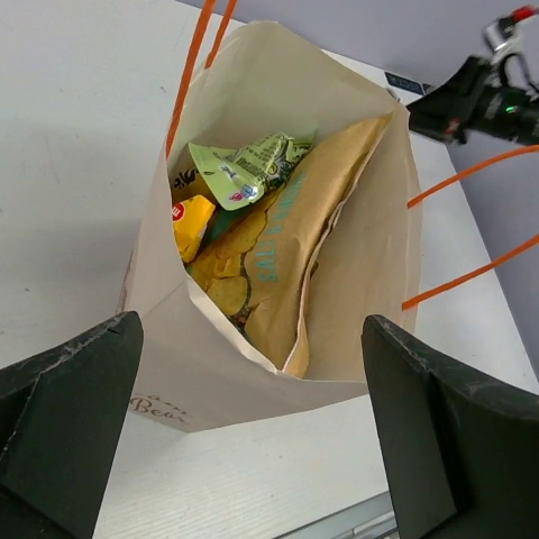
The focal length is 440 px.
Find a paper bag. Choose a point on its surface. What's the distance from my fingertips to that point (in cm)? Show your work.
Where the fingertips would meet: pixel (249, 323), depth ≈ 14.9 cm
Paper bag: pixel (270, 83), depth ≈ 30.9 cm
Ahead = object depth − fingertip depth = 30.9 − 14.9 = 16.0 cm
Right of the fingertips ≈ 0.9 cm
Down from the fingertips ≈ -15.0 cm
Distance = √(ahead² + right² + down²) = √(16.0² + 0.9² + (-15.0)²) = 22.0 cm
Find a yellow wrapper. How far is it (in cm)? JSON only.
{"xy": [192, 212], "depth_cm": 27.6}
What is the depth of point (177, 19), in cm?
61.9
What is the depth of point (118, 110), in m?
0.51
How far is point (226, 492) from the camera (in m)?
0.42
